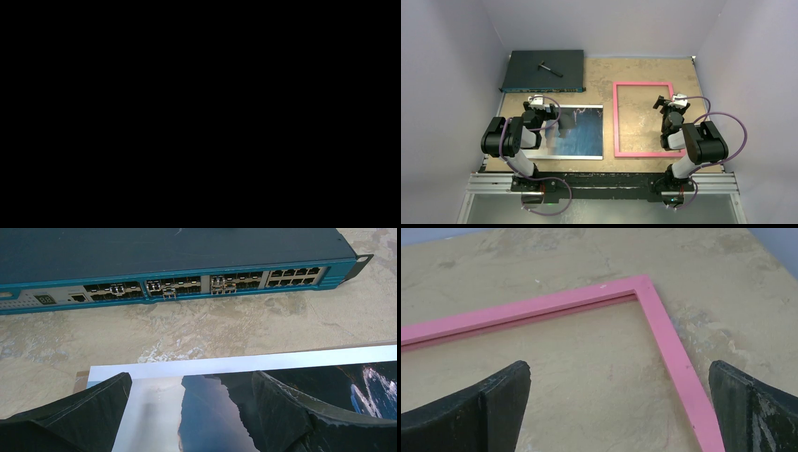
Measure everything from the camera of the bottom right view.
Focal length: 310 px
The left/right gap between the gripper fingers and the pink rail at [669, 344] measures 45 mm right.
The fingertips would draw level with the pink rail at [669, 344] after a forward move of 89 mm.
